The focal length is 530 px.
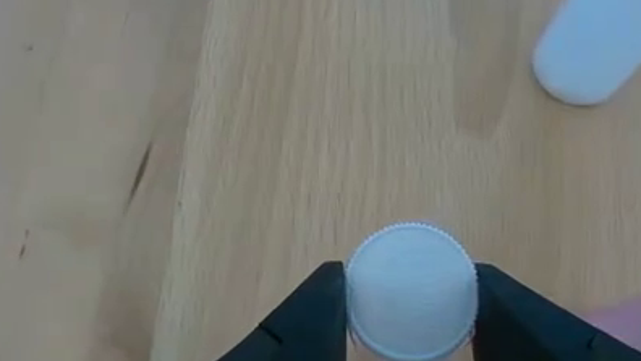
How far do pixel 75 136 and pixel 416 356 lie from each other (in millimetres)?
191

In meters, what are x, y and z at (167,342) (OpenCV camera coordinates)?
(-0.045, 0.048, 0.155)

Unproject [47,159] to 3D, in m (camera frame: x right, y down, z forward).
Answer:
(-0.114, -0.009, 0.229)

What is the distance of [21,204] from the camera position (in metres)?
0.221

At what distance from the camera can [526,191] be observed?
0.175 meters

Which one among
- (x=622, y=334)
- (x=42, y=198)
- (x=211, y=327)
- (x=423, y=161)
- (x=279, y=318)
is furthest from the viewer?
(x=42, y=198)

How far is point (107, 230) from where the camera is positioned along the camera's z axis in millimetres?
216

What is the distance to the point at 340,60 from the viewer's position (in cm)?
19.5

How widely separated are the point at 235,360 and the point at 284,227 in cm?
10.4

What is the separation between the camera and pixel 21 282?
0.683 feet

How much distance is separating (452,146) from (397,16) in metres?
0.058

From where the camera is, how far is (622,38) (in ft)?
0.506

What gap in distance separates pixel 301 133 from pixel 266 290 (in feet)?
0.182

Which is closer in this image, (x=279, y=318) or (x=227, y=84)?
(x=279, y=318)

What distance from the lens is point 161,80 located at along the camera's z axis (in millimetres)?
245

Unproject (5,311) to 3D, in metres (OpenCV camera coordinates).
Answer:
(-0.118, 0.050, 0.204)

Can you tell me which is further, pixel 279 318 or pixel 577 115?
pixel 577 115

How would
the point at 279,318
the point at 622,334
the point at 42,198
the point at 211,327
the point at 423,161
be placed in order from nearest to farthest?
the point at 279,318
the point at 622,334
the point at 211,327
the point at 423,161
the point at 42,198

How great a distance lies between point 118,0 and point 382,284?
8.72 inches

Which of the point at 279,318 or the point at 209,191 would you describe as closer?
the point at 279,318

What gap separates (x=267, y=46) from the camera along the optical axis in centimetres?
19.7

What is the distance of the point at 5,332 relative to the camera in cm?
20.1

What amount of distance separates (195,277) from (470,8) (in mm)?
145
